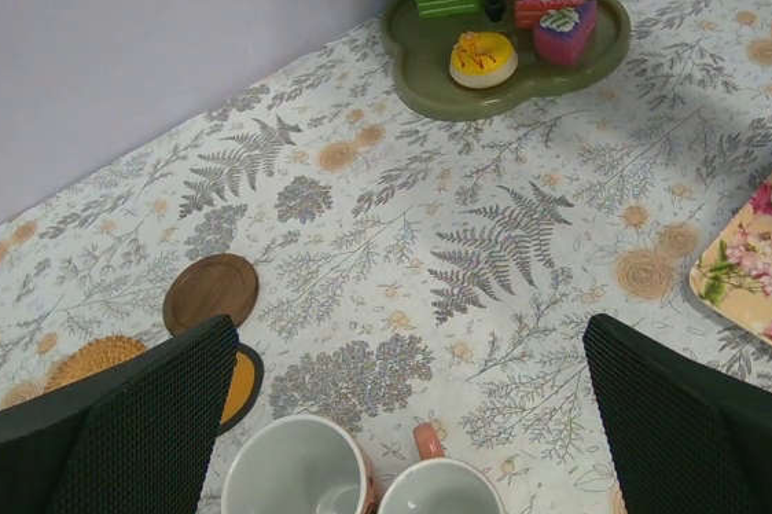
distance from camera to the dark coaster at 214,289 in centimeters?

around 52.6 cm

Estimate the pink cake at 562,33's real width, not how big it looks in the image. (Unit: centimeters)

around 5.1 cm

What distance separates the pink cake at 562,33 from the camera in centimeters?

around 57.5 cm

